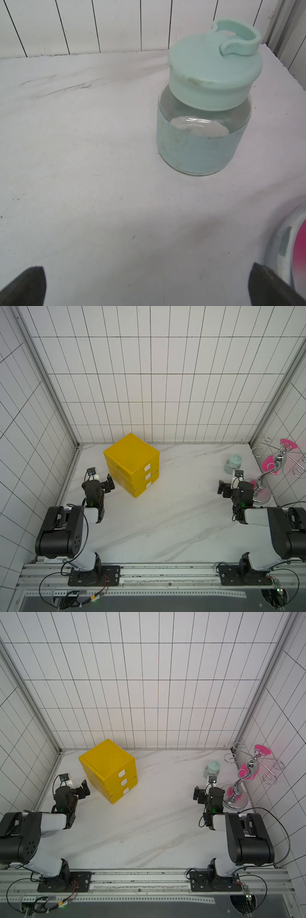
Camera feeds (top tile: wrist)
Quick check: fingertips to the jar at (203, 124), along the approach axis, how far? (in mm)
88
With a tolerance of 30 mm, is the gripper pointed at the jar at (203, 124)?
Nope.
